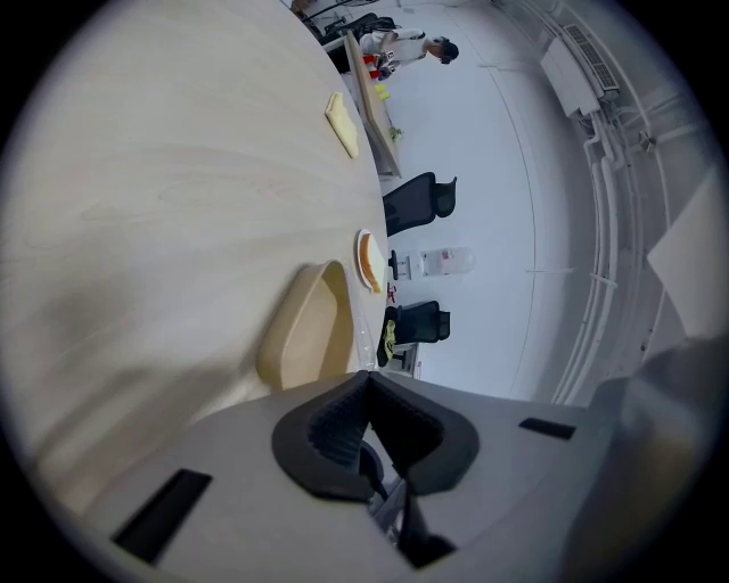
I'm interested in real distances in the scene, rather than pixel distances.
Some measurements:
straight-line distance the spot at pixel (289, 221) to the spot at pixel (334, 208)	12.7 cm
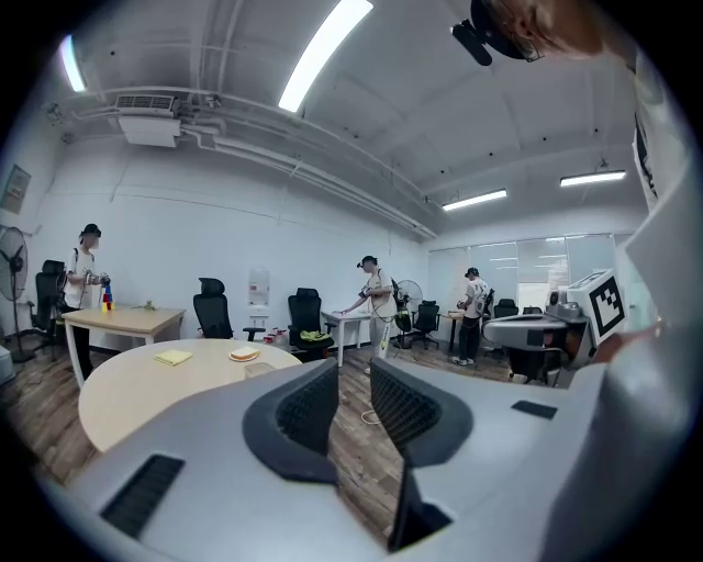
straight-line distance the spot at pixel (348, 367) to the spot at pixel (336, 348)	57.1 cm
